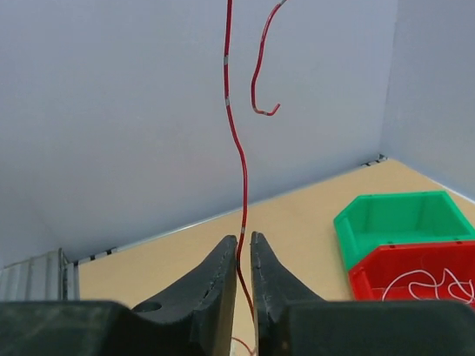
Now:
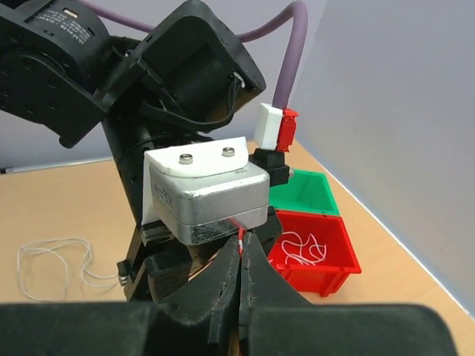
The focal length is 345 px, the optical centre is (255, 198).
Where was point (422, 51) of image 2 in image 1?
out of view
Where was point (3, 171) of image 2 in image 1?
[109, 252]
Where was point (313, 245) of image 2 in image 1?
[452, 282]
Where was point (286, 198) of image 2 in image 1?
[401, 229]
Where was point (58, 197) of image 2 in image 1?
[156, 269]
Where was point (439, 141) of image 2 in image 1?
out of view
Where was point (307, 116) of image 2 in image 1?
[406, 133]
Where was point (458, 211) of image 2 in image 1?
out of view
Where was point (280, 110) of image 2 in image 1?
moved
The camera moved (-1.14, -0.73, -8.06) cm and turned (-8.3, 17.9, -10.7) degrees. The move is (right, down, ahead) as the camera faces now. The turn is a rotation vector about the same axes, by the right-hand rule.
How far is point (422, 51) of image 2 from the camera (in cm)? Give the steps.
Same point in image 1: out of view, so can't triangulate
Depth by eye ~ 61.9 cm
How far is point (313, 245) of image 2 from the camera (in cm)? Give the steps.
Same point in image 1: (452, 282)
Lens distortion: small
Corrected for the turn = (452, 282) rotated by (8.3, -17.9, 10.7) degrees = (313, 245)
Parallax in x = 313 - 313 = 0 px, too small to triangulate
Depth by eye ~ 63.3 cm
